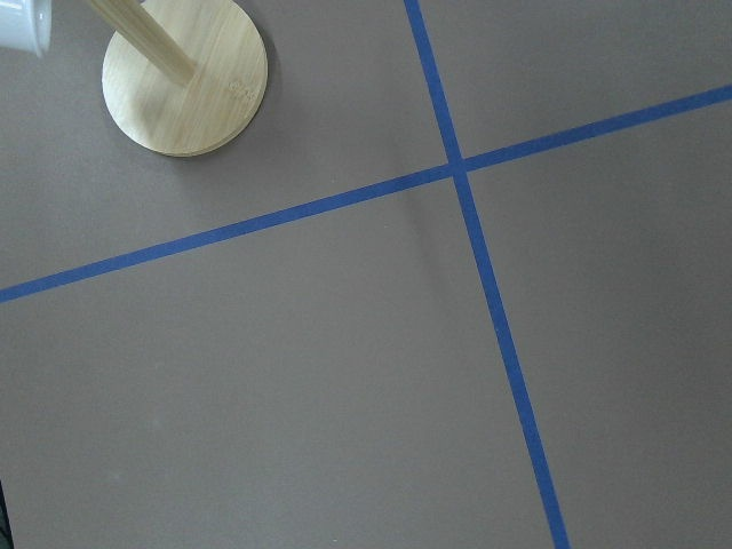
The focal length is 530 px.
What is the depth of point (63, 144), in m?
0.419
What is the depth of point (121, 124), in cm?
40.2
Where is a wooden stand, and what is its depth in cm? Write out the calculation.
Pixel: (184, 73)
Edge pixels: (102, 77), (265, 77)
Apparent size = 265 - 102 = 163 px
True size ≈ 12.8 cm
Distance from the camera = focal length × true size / apparent size = 530 × 12.8 / 163 = 41.6 cm
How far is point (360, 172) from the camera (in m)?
0.392
